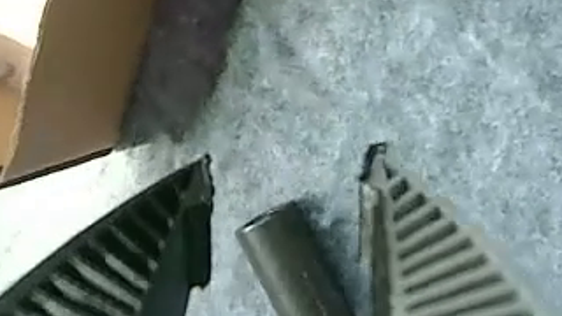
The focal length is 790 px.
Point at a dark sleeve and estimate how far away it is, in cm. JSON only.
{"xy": [295, 274], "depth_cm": 19.9}
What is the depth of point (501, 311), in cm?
9.3
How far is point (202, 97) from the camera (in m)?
0.22
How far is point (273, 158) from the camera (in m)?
0.21
